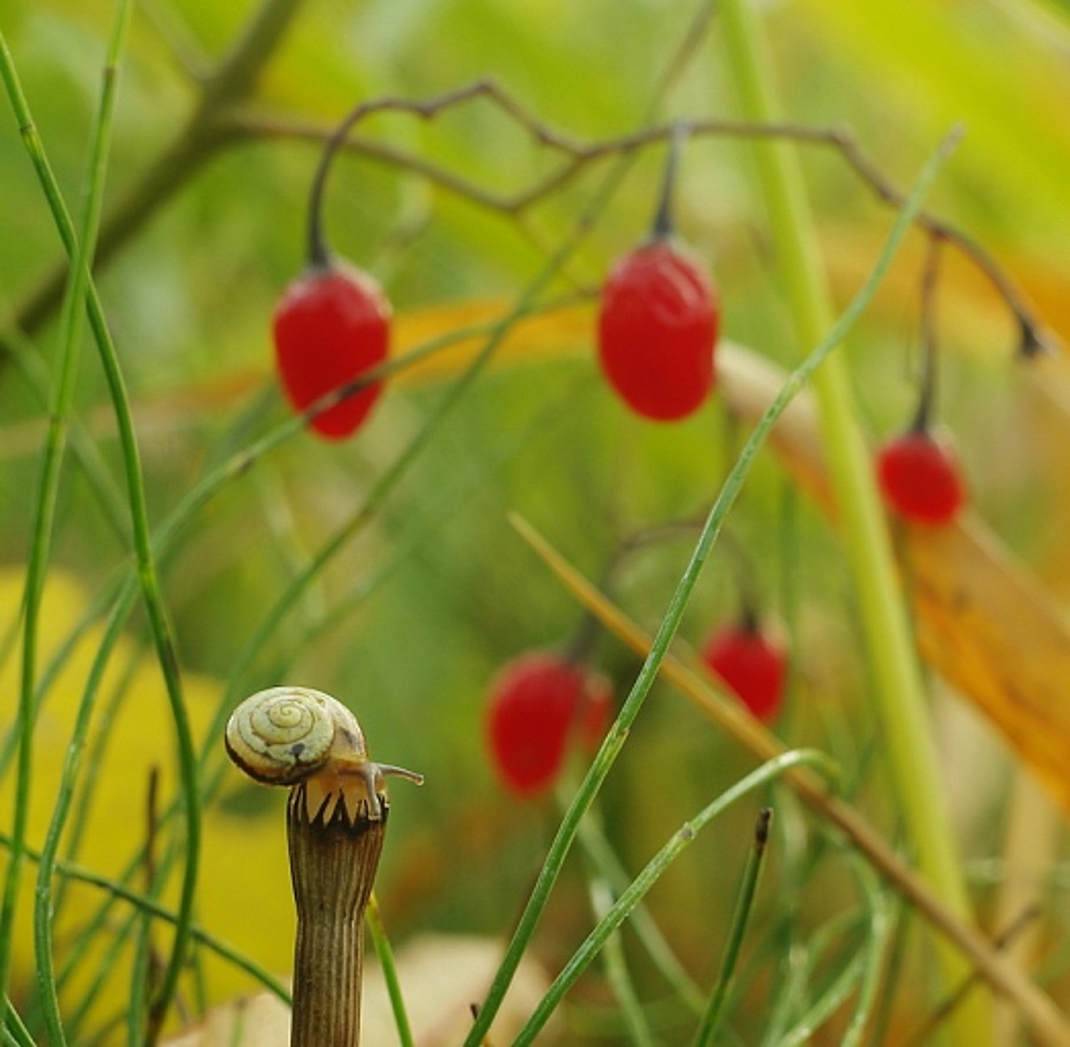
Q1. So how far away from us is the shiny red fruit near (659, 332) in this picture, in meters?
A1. It's 0.167 m away.

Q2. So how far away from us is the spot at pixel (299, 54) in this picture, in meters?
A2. It's 0.231 m away.

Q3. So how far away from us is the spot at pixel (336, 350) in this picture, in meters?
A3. It's 0.173 m away.

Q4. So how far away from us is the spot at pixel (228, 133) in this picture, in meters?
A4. It's 0.216 m away.

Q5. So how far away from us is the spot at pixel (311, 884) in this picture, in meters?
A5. It's 0.120 m away.

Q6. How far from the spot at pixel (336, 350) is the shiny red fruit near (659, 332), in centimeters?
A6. I get 2.3 cm.

